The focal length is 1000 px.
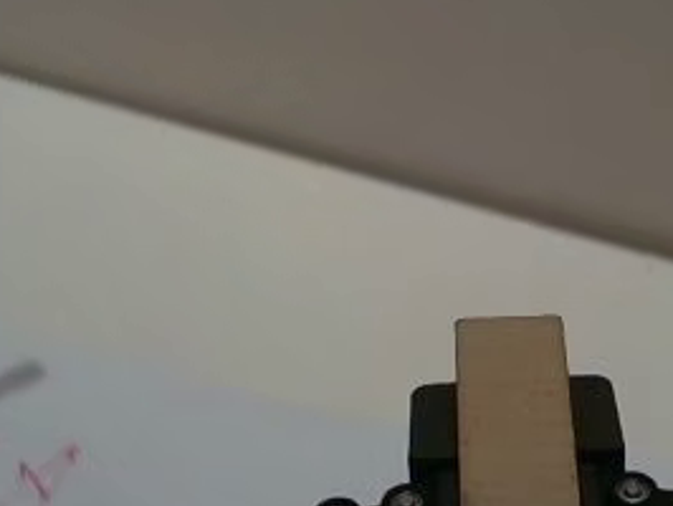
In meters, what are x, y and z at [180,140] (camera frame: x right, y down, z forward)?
(-0.059, -0.044, 0.394)

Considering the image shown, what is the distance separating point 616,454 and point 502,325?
0.086 ft

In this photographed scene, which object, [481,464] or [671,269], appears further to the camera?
[671,269]

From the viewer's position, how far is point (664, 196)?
0.355 metres

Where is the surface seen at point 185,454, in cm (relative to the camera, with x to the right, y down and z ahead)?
(-4.2, 5.7, 30.1)

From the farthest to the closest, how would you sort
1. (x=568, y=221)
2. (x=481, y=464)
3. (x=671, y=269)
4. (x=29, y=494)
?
(x=568, y=221) → (x=671, y=269) → (x=29, y=494) → (x=481, y=464)

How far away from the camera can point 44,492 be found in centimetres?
29.9

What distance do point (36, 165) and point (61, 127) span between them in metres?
0.022

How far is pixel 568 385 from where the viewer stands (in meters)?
0.150

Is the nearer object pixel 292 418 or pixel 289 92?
pixel 292 418

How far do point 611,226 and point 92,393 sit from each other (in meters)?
0.192

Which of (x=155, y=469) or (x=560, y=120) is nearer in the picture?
(x=155, y=469)

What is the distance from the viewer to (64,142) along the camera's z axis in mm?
397

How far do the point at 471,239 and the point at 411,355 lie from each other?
0.054m

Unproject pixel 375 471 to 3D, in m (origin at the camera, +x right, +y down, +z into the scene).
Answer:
(0.012, 0.061, 0.290)

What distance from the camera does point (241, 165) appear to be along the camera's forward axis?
38.4 centimetres

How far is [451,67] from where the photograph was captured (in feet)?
1.202

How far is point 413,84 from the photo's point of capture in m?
0.379

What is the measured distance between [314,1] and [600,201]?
0.132 m

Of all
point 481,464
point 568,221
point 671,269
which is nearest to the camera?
point 481,464

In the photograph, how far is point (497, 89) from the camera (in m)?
0.362

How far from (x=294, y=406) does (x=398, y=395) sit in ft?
0.102

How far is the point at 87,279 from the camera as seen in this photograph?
34.9cm
